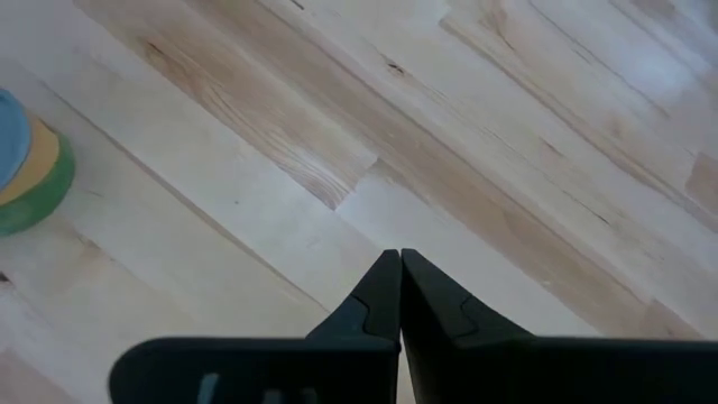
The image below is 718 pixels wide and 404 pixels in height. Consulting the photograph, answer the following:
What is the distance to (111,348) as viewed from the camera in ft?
0.540

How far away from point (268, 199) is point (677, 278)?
268 millimetres

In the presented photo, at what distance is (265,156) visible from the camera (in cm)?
20.4

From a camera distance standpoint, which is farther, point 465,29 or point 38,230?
point 465,29

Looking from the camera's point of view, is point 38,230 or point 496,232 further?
point 496,232

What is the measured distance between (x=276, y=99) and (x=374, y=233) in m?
0.098

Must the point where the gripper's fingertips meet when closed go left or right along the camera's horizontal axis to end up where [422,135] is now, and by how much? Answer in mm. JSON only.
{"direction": "right", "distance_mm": 27}

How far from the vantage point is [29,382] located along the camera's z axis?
0.155 metres

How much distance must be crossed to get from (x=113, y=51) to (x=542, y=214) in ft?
0.897

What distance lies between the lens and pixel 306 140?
212mm

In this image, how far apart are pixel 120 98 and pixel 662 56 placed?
39.6cm

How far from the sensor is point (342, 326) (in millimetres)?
62

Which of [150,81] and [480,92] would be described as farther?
[480,92]

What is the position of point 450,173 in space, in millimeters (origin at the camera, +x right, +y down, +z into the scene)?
(55, -18, 226)

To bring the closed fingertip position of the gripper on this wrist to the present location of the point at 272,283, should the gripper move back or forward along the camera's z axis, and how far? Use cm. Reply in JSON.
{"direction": "forward", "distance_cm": 7.8}

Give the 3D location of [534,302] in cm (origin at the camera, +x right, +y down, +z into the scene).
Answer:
(10.2, 5.9, 21.4)

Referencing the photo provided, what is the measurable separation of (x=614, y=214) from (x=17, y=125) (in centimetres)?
33.0

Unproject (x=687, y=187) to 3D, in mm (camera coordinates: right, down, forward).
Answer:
(237, -10, 262)

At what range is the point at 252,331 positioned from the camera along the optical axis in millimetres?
179

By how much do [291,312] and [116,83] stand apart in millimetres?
157

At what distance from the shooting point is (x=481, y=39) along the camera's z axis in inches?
10.26

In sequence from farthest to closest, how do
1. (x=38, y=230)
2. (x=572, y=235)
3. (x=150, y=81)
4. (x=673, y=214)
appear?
1. (x=673, y=214)
2. (x=572, y=235)
3. (x=150, y=81)
4. (x=38, y=230)

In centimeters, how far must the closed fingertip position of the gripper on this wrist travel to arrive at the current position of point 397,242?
9.8

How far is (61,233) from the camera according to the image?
0.173m

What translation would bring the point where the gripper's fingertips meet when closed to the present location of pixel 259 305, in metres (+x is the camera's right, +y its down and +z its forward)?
(-0.062, 0.034, 0.073)

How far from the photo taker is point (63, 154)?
0.173 meters

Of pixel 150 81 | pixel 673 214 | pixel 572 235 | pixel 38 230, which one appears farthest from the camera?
pixel 673 214
